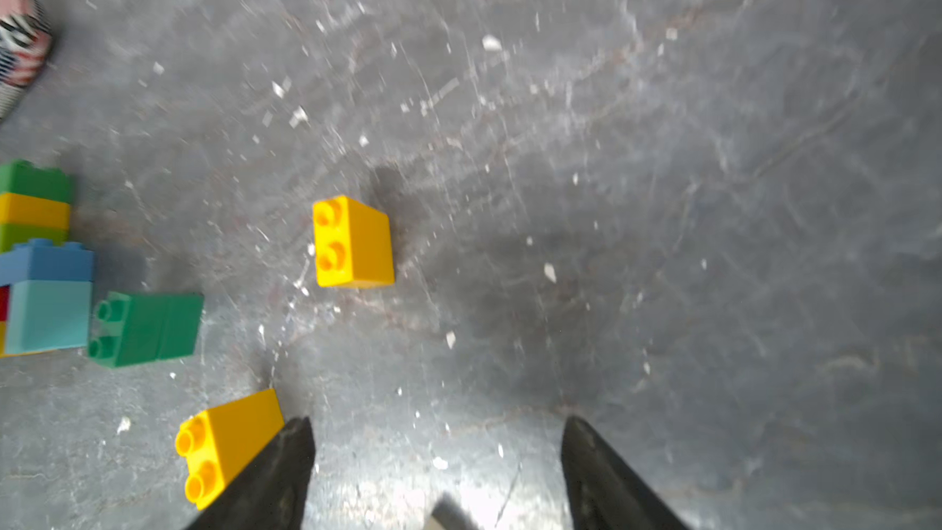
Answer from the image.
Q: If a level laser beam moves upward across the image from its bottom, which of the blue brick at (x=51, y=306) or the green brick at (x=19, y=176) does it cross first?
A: The blue brick.
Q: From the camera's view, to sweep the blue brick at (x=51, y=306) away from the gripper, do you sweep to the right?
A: No.
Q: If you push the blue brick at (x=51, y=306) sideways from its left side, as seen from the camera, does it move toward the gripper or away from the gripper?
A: Toward the gripper.
